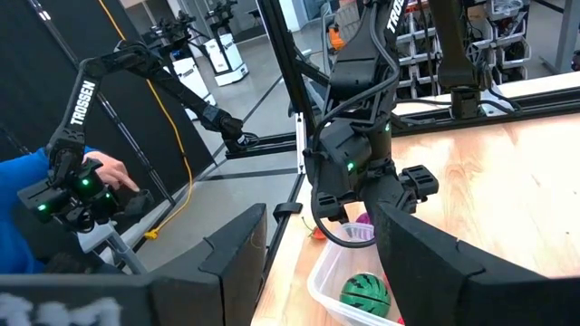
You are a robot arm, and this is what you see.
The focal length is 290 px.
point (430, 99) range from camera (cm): 77.5
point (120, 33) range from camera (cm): 204.2
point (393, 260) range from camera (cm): 8.8
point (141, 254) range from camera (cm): 195.7
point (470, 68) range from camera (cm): 55.3
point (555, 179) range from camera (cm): 45.3
